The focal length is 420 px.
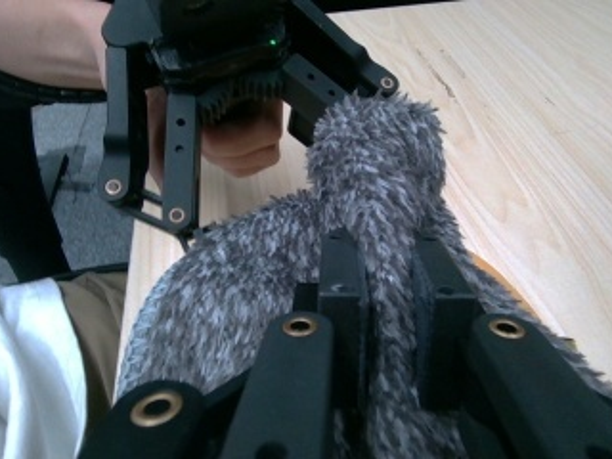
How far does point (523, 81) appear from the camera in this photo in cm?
37.2

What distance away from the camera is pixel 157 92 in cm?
16.5

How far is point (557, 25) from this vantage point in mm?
444

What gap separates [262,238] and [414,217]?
0.04 m

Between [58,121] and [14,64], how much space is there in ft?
4.83

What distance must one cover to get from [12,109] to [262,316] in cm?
35.4

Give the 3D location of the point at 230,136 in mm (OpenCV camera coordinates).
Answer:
(-33, -41, 186)

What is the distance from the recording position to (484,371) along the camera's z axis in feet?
0.20

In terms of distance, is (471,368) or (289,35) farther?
(289,35)

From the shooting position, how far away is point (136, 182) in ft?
0.48

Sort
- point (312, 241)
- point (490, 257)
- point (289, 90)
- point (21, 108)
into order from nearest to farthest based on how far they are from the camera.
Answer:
point (312, 241) < point (289, 90) < point (490, 257) < point (21, 108)

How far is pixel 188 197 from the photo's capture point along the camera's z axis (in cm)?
14.4

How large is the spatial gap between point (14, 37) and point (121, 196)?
181mm

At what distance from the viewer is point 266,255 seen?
0.327ft

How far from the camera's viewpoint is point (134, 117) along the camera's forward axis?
152mm

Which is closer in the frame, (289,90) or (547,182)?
(289,90)

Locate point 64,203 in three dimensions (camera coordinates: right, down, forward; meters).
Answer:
(-0.696, -0.075, 1.250)
